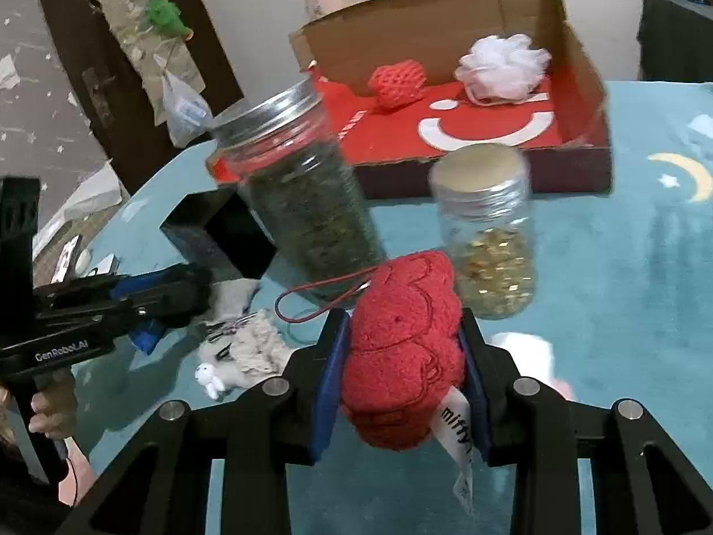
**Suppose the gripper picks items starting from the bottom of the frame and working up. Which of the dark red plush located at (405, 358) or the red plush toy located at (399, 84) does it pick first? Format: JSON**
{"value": "the dark red plush"}

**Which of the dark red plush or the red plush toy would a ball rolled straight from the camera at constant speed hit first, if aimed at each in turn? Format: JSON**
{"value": "the dark red plush"}

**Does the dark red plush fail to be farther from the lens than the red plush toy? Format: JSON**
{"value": "yes"}

